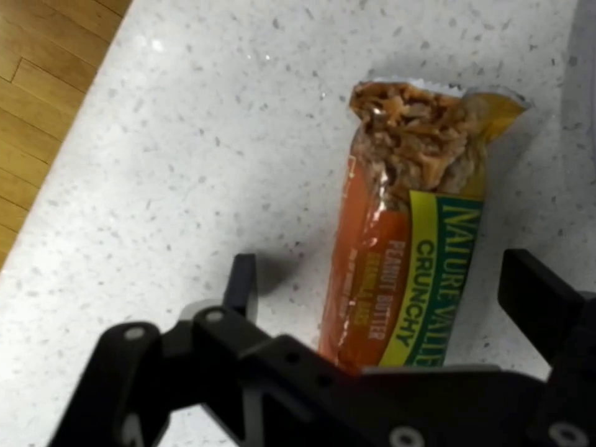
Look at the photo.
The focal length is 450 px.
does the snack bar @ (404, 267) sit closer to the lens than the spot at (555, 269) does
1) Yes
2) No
1)

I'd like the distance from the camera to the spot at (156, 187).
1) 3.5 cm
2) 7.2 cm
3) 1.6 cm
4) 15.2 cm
4)

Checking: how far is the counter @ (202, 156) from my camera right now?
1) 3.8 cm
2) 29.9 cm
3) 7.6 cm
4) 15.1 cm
4)

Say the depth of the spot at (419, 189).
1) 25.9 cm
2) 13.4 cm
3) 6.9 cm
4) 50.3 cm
2)

